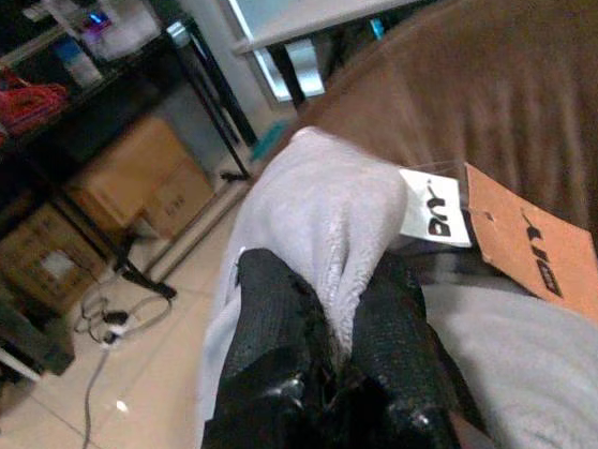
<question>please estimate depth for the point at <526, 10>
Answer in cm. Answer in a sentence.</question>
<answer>It's 48.6 centimeters away.</answer>
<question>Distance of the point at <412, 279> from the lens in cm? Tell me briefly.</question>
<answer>7.4 centimeters from the camera.</answer>
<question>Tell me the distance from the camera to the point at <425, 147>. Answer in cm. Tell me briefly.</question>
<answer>About 54.4 centimeters.</answer>
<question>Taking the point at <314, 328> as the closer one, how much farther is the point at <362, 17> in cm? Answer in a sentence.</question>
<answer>Depth difference is 64.1 centimeters.</answer>
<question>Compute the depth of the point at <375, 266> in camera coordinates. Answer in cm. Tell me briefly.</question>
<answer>7.3 centimeters, roughly.</answer>
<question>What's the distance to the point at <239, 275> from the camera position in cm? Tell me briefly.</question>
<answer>Approximately 8.5 centimeters.</answer>
